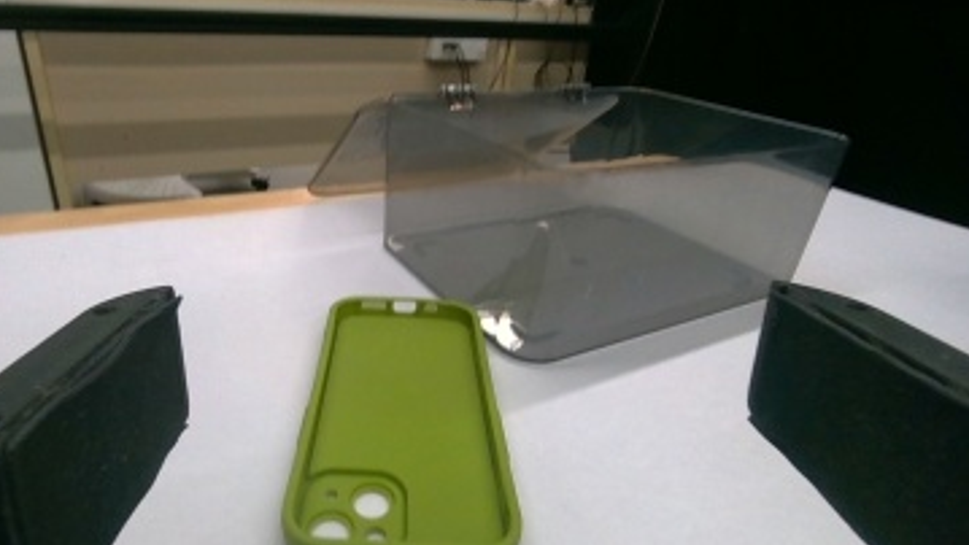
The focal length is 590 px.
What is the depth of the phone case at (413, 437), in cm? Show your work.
Actual span ~ 7.6 cm
Edge pixels: (300, 434), (503, 440)
Span in pixels = sqrt((503 - 300)**2 + (440 - 434)**2) = 203 px
Distance from the camera = focal length * actual span / span in pixels = 590 * 7.6 / 203 = 22.1 cm
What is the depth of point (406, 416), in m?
0.24
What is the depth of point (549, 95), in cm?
42.9
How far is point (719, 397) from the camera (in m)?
0.27
